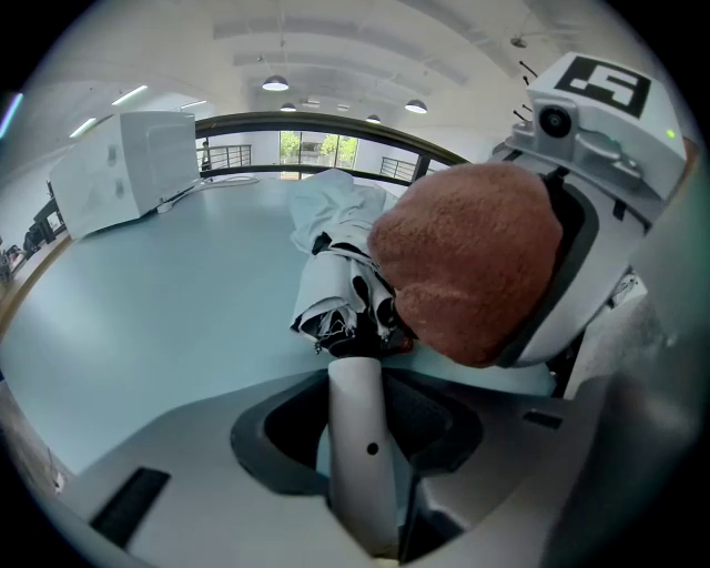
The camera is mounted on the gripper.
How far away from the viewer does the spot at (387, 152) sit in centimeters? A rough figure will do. 435
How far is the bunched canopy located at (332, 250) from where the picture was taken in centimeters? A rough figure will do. 12
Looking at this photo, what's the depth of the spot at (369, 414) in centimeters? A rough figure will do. 8
